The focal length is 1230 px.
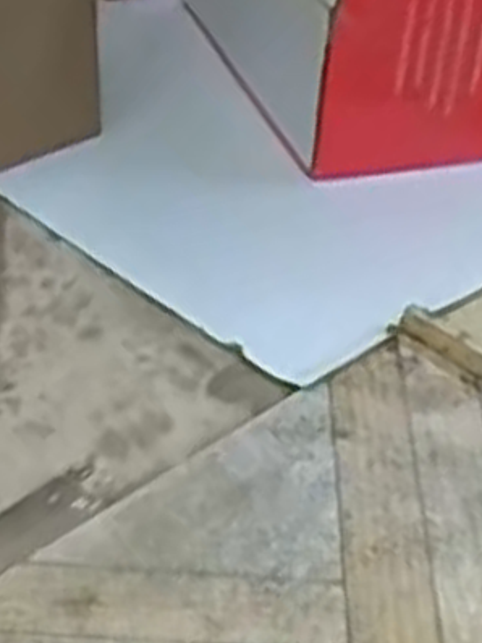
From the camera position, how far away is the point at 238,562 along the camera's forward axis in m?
0.555

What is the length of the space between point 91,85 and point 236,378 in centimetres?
27.9

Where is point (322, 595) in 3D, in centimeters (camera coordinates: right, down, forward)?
(3.6, 12.1, 54.5)

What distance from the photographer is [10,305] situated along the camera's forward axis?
716 mm

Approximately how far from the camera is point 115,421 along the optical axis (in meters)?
0.638

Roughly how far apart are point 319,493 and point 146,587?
102 mm

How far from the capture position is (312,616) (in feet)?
1.756

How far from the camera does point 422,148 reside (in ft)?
2.786

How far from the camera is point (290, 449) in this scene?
24.27 inches

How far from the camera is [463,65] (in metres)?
0.821

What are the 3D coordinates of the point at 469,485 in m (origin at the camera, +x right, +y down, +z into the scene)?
(0.111, 0.080, 0.606)

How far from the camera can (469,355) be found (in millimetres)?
676

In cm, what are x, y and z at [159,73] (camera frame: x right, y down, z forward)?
(-6.3, -19.0, 94.9)

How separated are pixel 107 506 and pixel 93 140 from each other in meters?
0.354

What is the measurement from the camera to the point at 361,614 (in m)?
0.537

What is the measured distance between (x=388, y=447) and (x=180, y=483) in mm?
109
